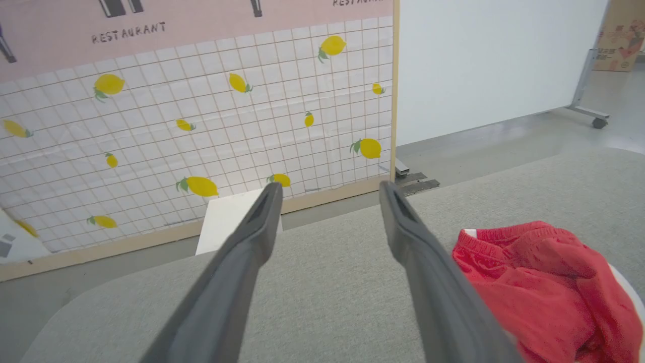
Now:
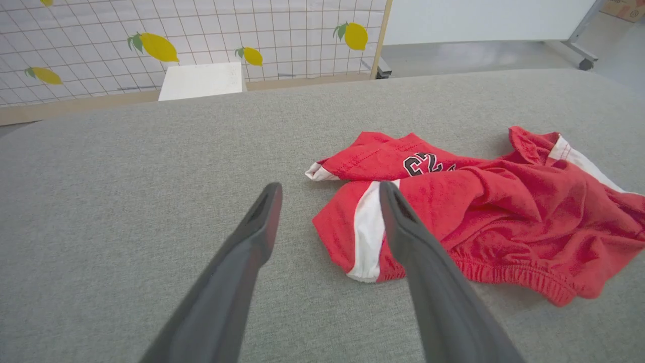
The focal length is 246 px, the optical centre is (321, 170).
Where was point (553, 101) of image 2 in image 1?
[583, 195]
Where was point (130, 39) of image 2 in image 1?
[178, 183]
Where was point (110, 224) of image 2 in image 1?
out of view
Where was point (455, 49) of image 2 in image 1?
[464, 135]
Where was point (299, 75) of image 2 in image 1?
[324, 188]
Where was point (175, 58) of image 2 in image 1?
[215, 192]
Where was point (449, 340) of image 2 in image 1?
on the gripper
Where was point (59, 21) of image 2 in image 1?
[121, 178]
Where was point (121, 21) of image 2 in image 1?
[171, 171]
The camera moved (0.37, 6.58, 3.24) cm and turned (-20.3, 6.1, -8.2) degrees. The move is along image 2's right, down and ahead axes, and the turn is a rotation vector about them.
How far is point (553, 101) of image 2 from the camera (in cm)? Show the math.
In image 1: (583, 195)
Lens distortion: too large to triangulate
Estimated depth ≈ 36.7 cm
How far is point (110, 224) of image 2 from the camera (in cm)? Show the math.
In image 1: out of view, so can't triangulate
Estimated depth ≈ 20.8 cm
